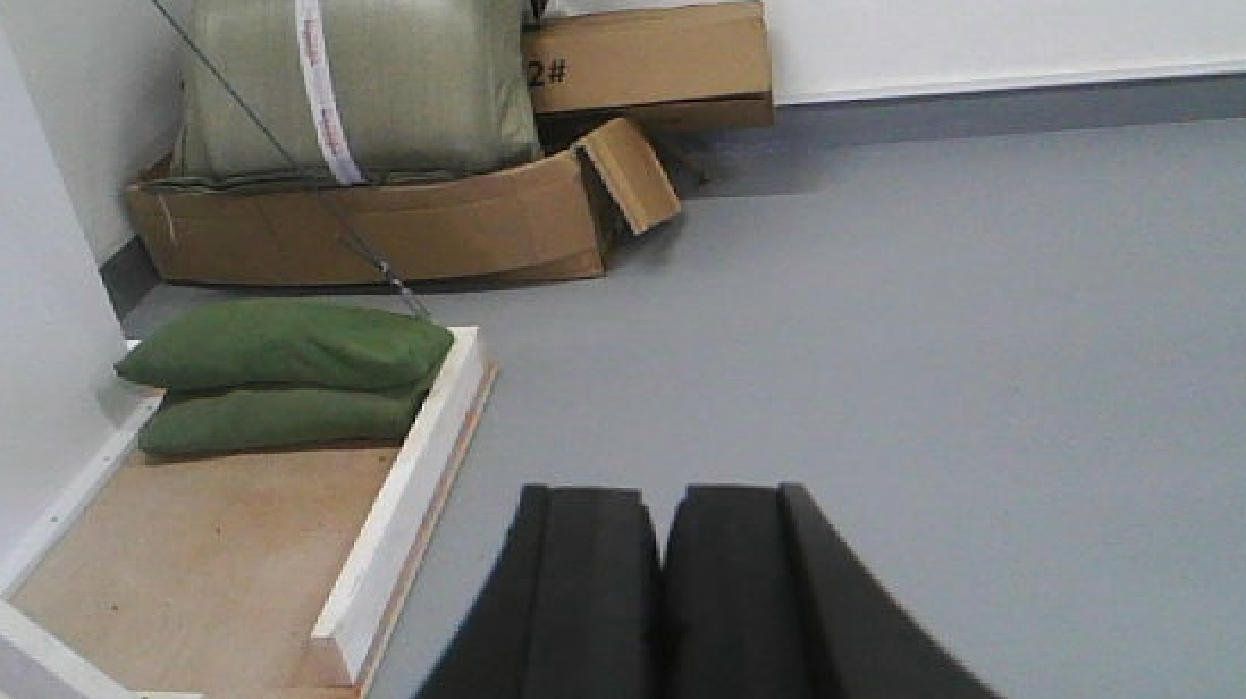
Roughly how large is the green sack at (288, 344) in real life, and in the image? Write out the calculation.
Real size ~ 44.7 cm
Edge pixels: (141, 344), (450, 344)
Size in pixels = 450 - 141 = 309 px
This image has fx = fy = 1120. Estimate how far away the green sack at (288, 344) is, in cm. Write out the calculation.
Distance from the camera = focal length * real size / size in pixels = 1120 * 44.7 / 309 = 162.0 cm
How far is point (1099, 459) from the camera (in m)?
1.467
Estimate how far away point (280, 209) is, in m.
2.018
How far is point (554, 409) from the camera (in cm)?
171.7
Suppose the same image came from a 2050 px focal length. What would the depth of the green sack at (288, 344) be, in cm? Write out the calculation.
Distance from the camera = focal length * real size / size in pixels = 2050 * 44.7 / 309 = 296.6 cm
